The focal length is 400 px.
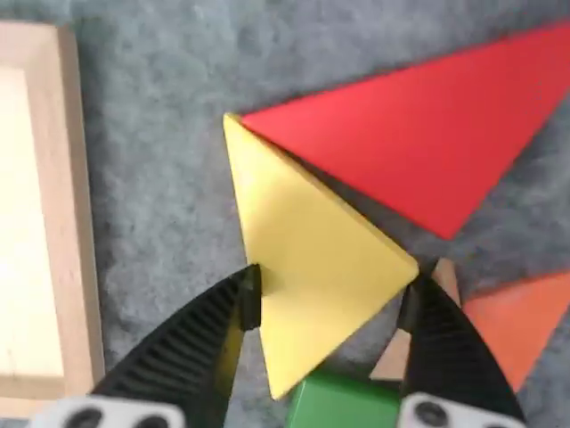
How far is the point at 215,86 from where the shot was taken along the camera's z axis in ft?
0.368

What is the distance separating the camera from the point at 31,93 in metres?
0.106

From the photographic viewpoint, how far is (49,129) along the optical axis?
0.365 ft

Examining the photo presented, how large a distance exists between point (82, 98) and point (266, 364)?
0.329ft

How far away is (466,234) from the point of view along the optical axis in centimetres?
12.4

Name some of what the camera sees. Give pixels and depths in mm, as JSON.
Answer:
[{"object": "red triangle", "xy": [418, 152], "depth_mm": 110}, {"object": "yellow triangle", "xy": [306, 253], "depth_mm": 115}, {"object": "tray", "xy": [40, 224], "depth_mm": 124}]

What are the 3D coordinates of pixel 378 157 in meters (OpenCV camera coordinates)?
(0.027, -0.014, 0.111)

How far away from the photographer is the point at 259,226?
0.384 feet

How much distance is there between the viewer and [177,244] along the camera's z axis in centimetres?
12.8

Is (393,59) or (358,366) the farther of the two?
(358,366)

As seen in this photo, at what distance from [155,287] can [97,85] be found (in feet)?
0.210

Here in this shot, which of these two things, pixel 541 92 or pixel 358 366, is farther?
pixel 358 366

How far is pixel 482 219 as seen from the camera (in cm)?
12.2

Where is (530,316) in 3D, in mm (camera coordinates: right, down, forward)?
(74, 32, 121)

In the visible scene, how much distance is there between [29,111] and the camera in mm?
108

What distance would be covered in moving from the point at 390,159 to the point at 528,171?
4.2 cm
